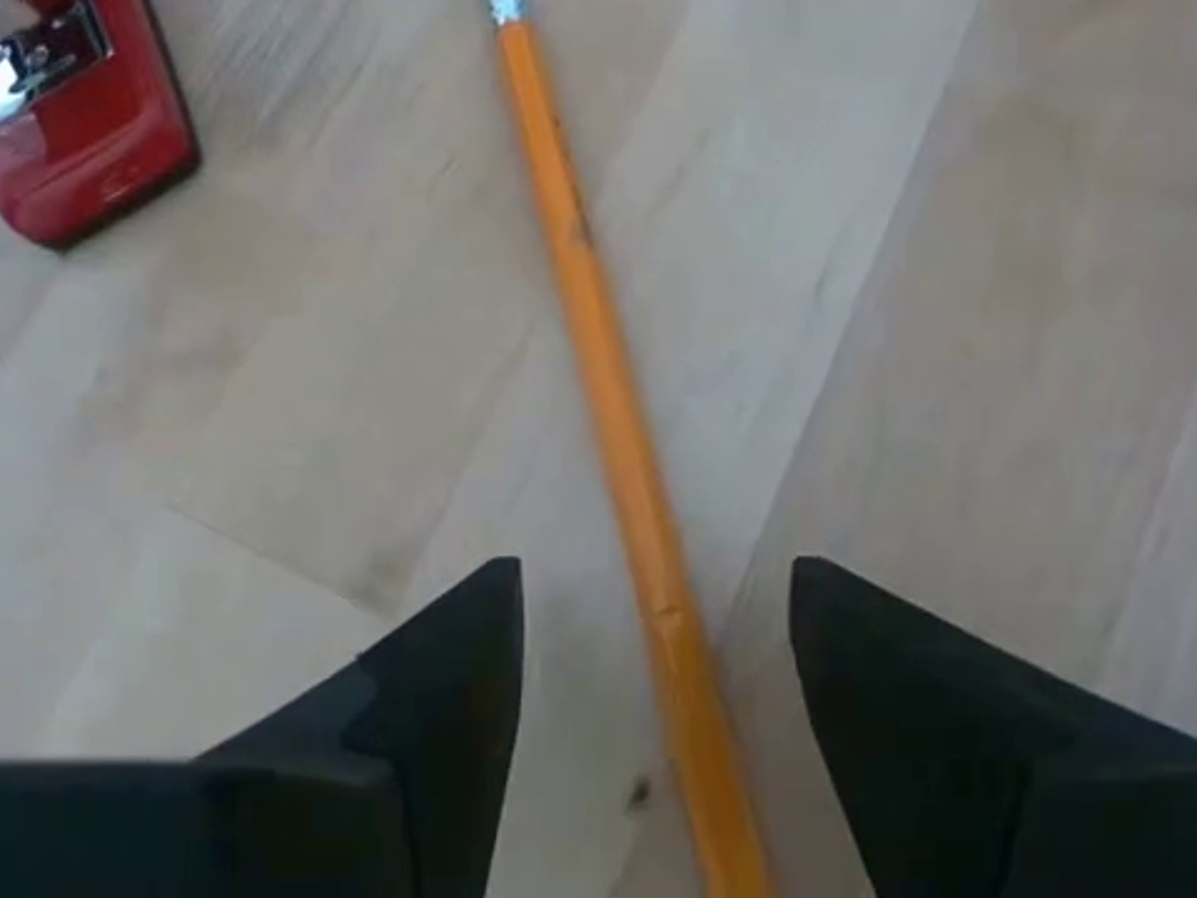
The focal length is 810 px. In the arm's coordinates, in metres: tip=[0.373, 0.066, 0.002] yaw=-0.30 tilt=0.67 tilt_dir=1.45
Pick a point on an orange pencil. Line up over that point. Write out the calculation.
Orange pencil: at (619, 475)
Where the gripper would land: (663, 600)
Offset right in the picture ≈ -0.006 m
Offset up in the picture ≈ 0.018 m
Picture right, in the arm's axes = (cos(yaw), sin(yaw)) = (cos(-0.30), sin(-0.30)) = (0.955, -0.296)
Picture up, in the arm's axes = (-sin(yaw), cos(yaw)) = (0.296, 0.955)
Move = offset right × picture right + offset up × picture up = -0.006 × (0.955, -0.296) + 0.018 × (0.296, 0.955) = (0.000, 0.019) m
Target = tip + move = (0.373, 0.066) + (0.000, 0.019) = (0.373, 0.085) m
Distance to move = √(0.000² + 0.019²) = 0.019 m
Lined up before the move (within 0.02 m)? 0.019 < 0.02, so yes
